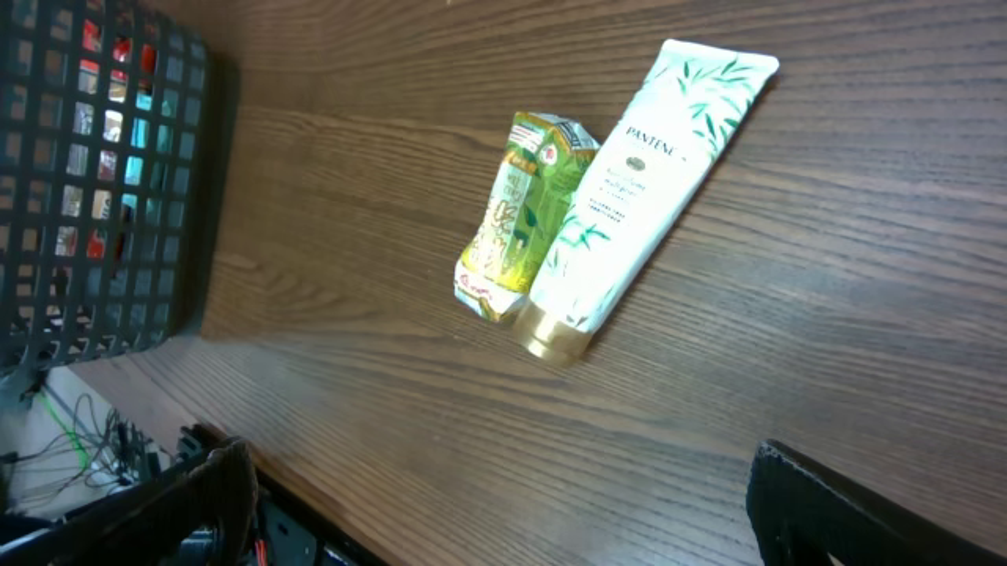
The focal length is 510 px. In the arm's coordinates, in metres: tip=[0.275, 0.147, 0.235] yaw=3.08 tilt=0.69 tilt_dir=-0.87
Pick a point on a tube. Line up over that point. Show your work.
Tube: at (683, 115)
Where the gripper would land: (702, 355)
Gap right in the image ≈ -0.004 m
Gap up in the image ≈ 0.140 m
Image right, in the arm's axes = (cos(yaw), sin(yaw)) = (cos(3.08), sin(3.08)) = (-0.998, 0.062)
Image up, in the arm's axes = (-sin(yaw), cos(yaw)) = (-0.062, -0.998)
Move = gap right × image right + gap up × image up = -0.004 × (-0.998, 0.062) + 0.140 × (-0.062, -0.998) = (-0.005, -0.140) m
New position = tip + move = (0.275, 0.147) + (-0.005, -0.140) = (0.270, 0.007) m
Length of the move = √((-0.005)² + (-0.140)²) = 0.140 m
Lined up before the move (within 0.02 m)? 0.140 ≥ 0.02, so no
